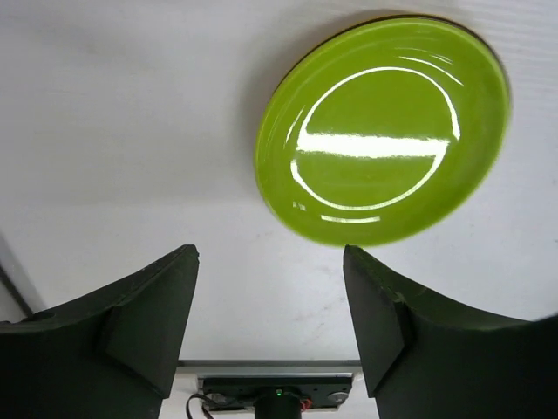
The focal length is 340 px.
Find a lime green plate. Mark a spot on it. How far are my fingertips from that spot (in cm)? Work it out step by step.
Where the fingertips would meet: at (268, 251), depth ≈ 14.9 cm
Lime green plate: at (382, 128), depth ≈ 21.1 cm
Ahead = object depth − fingertip depth = 21.1 − 14.9 = 6.2 cm
Right of the fingertips ≈ 6.8 cm
Down from the fingertips ≈ -6.9 cm
Total distance = √(ahead² + right² + down²) = √(6.2² + 6.8² + (-6.9)²) = 11.5 cm
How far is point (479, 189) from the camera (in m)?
0.253
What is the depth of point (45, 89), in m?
0.192
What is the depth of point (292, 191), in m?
0.231
